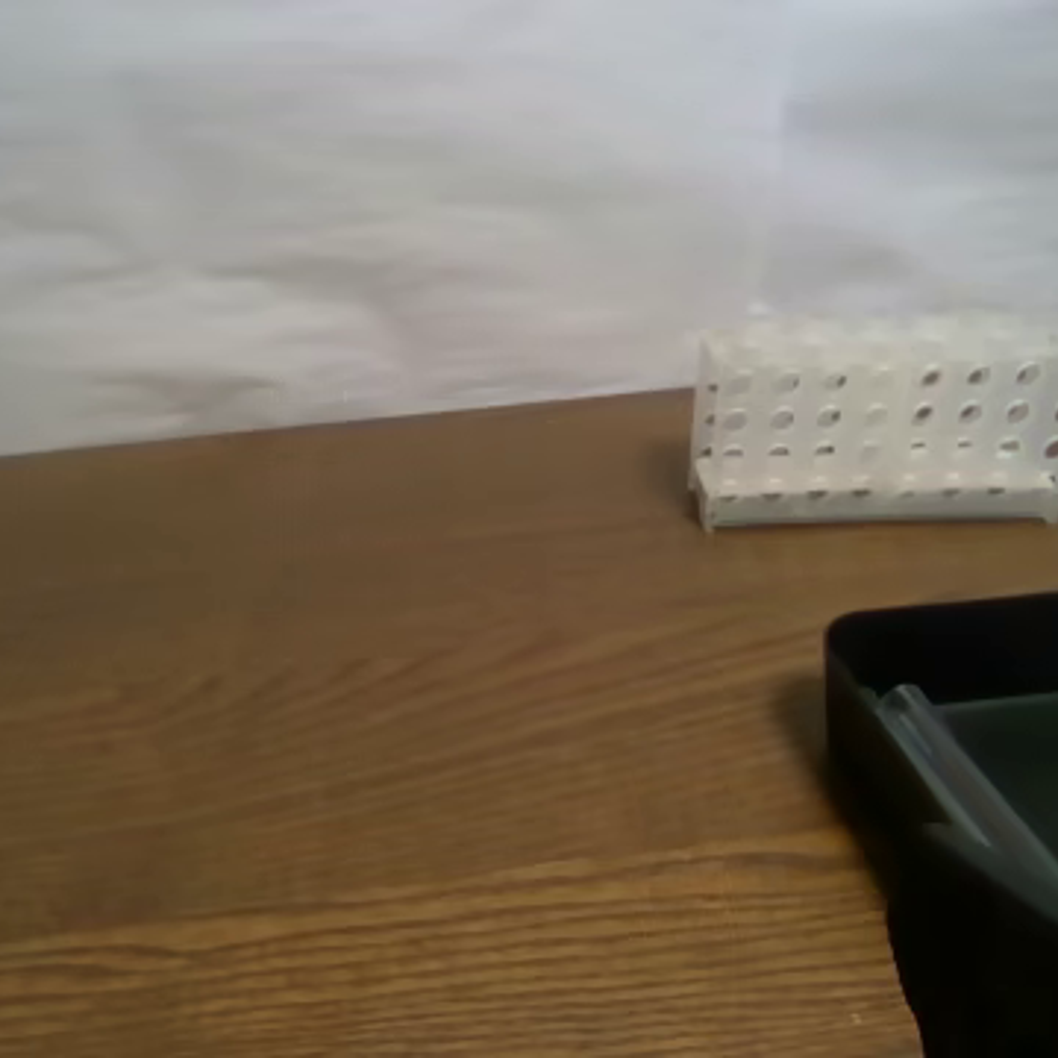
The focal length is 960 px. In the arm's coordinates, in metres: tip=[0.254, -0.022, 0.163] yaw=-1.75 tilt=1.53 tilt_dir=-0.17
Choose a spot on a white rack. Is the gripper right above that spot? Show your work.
White rack: at (874, 421)
Spot straight below the gripper: below the picture
Error right in the picture: about 0.190 m
Error up in the picture: about 0.380 m
Picture right, in the arm's axes = (cos(yaw), sin(yaw)) = (cos(-1.75), sin(-1.75)) = (-0.178, -0.984)
Picture up, in the arm's axes = (-sin(yaw), cos(yaw)) = (0.984, -0.178)
Move = error right * picture right + error up * picture up = 0.190 * (-0.178, -0.984) + 0.380 * (0.984, -0.178) = (0.340, -0.255) m
Target = tip + move = (0.254, -0.022) + (0.340, -0.255) = (0.594, -0.277) m
Length of the move = sqrt(0.340^2 + (-0.255)^2) = 0.425 m
Lined up (within 0.02 m)? 0.425 >= 0.02, so no
